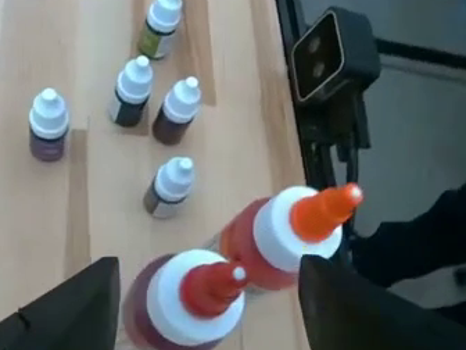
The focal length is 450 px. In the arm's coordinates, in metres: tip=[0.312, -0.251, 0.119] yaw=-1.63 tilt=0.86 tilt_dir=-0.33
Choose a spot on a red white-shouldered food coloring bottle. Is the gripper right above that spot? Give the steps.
Red white-shouldered food coloring bottle: at (182, 310)
Where the gripper would land: (193, 293)
Offset right in the picture ≈ -0.001 m
Offset up in the picture ≈ -0.003 m
Picture right, in the arm's axes = (cos(yaw), sin(yaw)) = (cos(-1.63), sin(-1.63)) = (-0.059, -0.998)
Picture up, in the arm's axes = (-sin(yaw), cos(yaw)) = (0.998, -0.059)
Move = offset right × picture right + offset up × picture up = -0.001 × (-0.059, -0.998) + (-0.003) × (0.998, -0.059) = (-0.003, 0.001) m
Target = tip + move = (0.312, -0.251) + (-0.003, 0.001) = (0.309, -0.250) m
Length of the move = √((-0.003)² + 0.001²) = 0.003 m
Lined up (within 0.02 m)? 0.003 < 0.02, so yes
